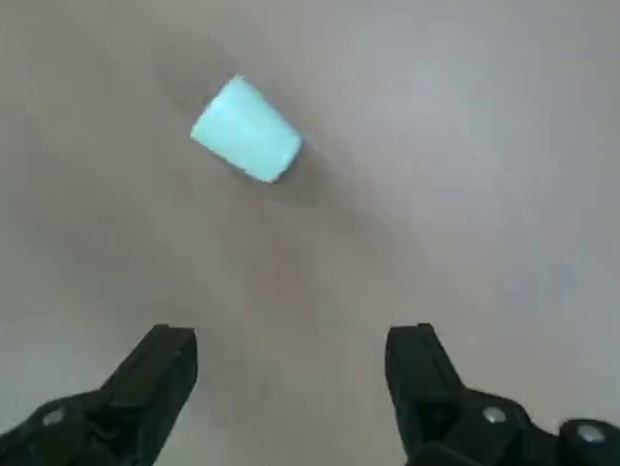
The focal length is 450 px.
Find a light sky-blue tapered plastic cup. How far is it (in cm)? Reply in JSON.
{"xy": [239, 126], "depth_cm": 38.9}
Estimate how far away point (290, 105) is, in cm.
44.3
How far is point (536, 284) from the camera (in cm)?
45.0
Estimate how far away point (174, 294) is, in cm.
49.0
